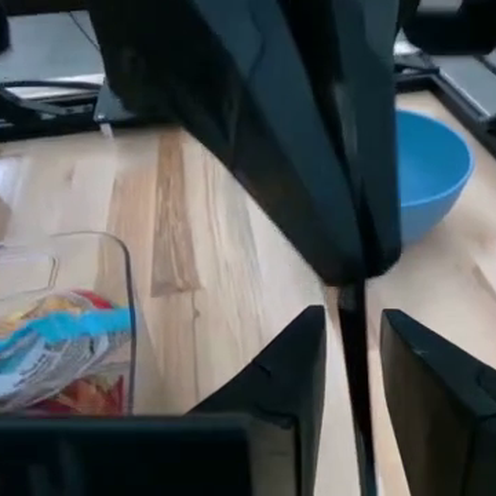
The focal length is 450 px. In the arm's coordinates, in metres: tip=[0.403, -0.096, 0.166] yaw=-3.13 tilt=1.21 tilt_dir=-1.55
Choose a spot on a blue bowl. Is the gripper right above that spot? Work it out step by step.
Blue bowl: at (433, 149)
Spot straight below the gripper: (356, 325)
Error right in the picture ≈ 0.095 m
Error up in the picture ≈ 0.292 m
Picture right, in the arm's axes = (cos(yaw), sin(yaw)) = (cos(-3.13), sin(-3.13)) = (-1.000, -0.012)
Picture up, in the arm's axes = (-sin(yaw), cos(yaw)) = (0.012, -1.000)
Move = error right * picture right + error up * picture up = 0.095 * (-1.000, -0.012) + 0.292 * (0.012, -1.000) = (-0.091, -0.293) m
Goal = tip + move = (0.403, -0.096) + (-0.091, -0.293) = (0.312, -0.389) m
Distance to move = sqrt((-0.091)^2 + (-0.293)^2) = 0.307 m
Lined up (within 0.02 m)? 0.307 >= 0.02, so no
